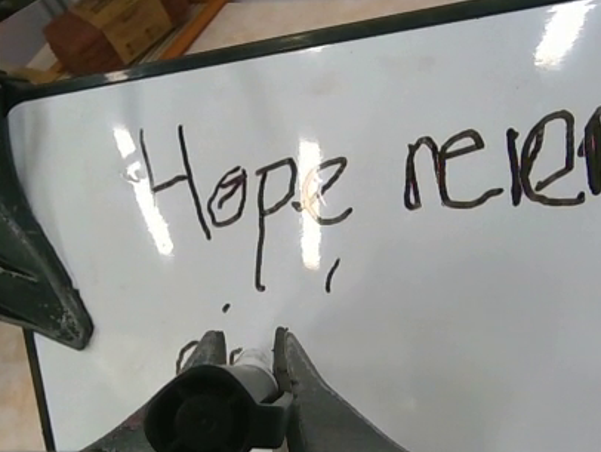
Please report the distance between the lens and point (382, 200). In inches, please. 8.2 inches
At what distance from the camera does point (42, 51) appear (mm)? 749 millimetres
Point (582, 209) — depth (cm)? 18.6 centimetres
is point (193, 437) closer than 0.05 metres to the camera no
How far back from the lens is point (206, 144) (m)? 0.226 metres
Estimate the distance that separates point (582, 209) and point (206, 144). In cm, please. 13.4 centimetres
